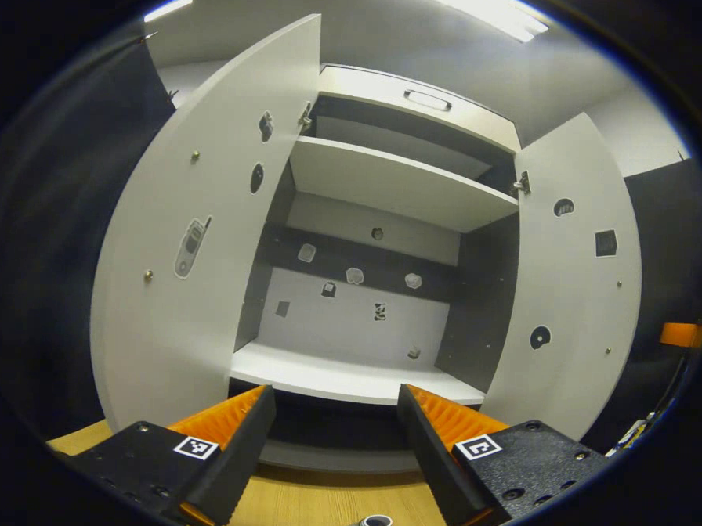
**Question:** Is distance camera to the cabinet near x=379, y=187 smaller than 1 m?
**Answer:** Yes.

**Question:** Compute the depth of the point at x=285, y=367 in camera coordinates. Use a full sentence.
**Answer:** The estimated depth of the point at x=285, y=367 from the camera is 0.41 m.

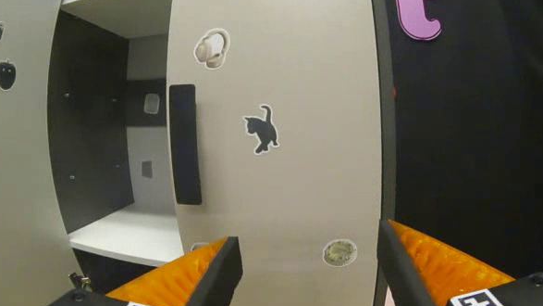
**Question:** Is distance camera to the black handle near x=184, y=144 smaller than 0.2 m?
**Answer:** No.

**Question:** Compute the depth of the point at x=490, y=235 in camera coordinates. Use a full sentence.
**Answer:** The estimated depth of the point at x=490, y=235 from the camera is 0.81 m.

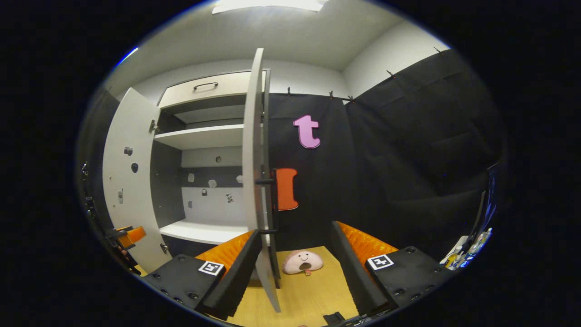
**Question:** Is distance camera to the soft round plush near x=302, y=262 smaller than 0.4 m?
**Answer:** No.

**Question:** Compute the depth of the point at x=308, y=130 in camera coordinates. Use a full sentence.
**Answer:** The estimated depth of the point at x=308, y=130 from the camera is 1.03 m.

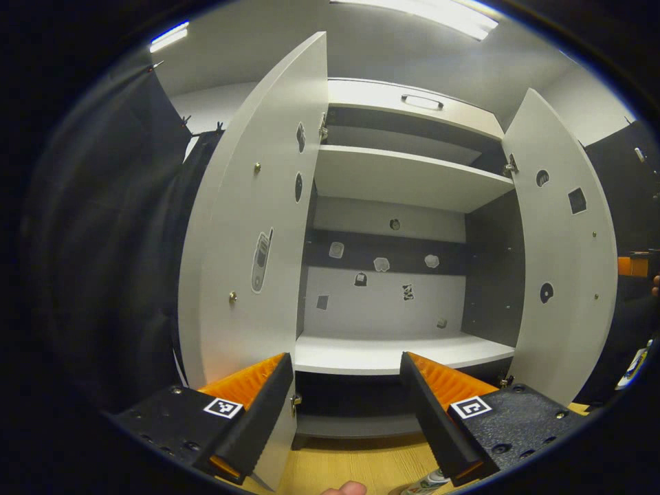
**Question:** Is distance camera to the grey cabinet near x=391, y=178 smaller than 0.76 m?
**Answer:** Yes.

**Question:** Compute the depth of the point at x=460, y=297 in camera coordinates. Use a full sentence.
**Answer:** The estimated depth of the point at x=460, y=297 from the camera is 0.58 m.

